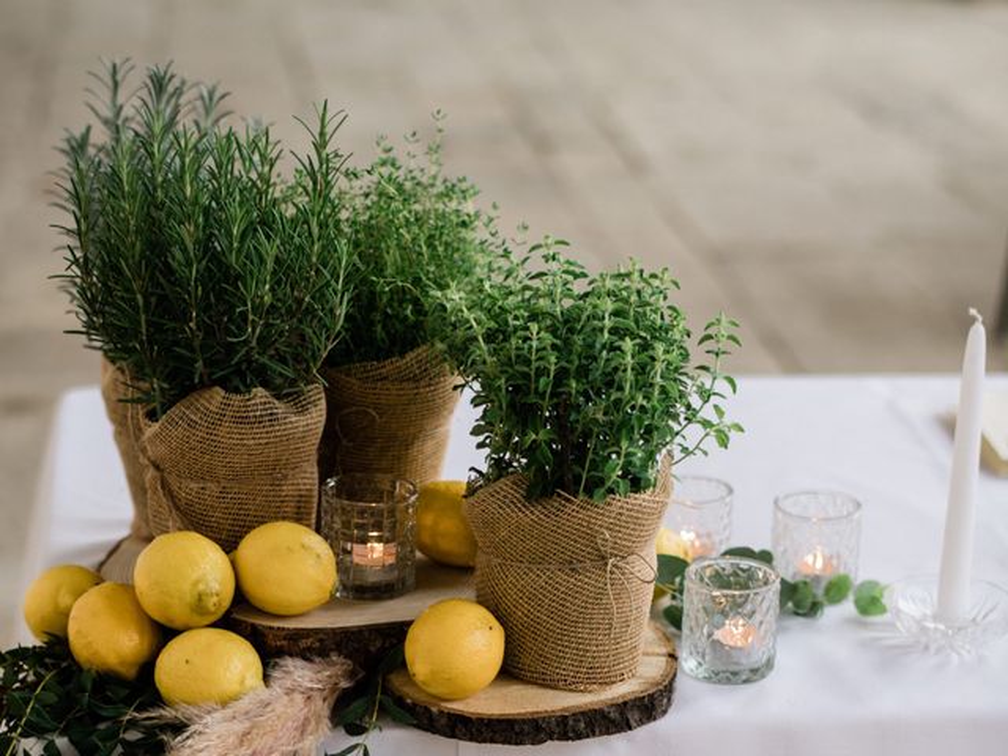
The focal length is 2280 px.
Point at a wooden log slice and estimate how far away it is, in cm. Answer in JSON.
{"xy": [547, 704], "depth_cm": 149.8}
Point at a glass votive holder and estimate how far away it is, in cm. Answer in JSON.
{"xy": [730, 619], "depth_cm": 154.1}
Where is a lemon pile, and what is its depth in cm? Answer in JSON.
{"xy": [185, 607], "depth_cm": 150.6}
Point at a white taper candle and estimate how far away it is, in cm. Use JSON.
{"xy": [963, 481], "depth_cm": 158.5}
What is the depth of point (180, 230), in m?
1.49
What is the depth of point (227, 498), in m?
1.58
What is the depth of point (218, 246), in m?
1.51
